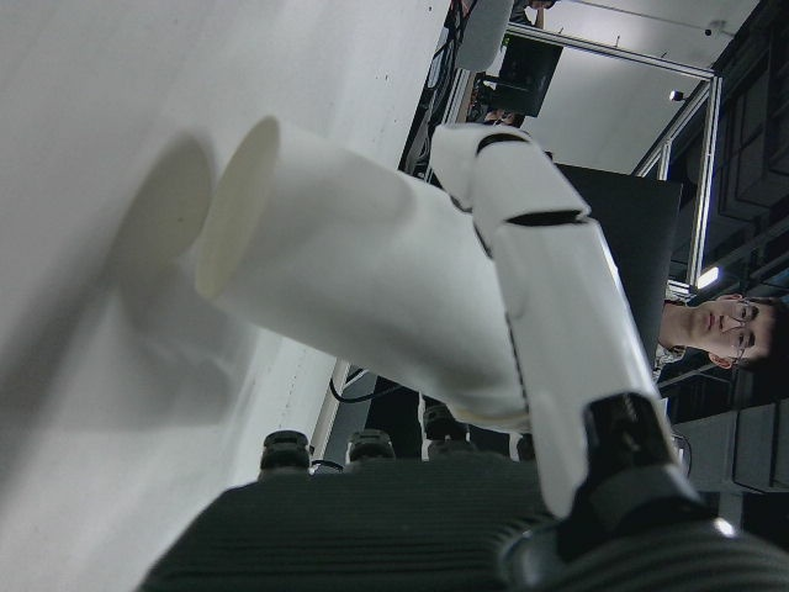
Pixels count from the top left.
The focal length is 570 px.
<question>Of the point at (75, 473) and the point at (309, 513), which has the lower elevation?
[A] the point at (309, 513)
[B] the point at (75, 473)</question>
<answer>[B]</answer>
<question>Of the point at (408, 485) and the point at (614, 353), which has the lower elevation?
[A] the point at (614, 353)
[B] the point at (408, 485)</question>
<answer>[B]</answer>
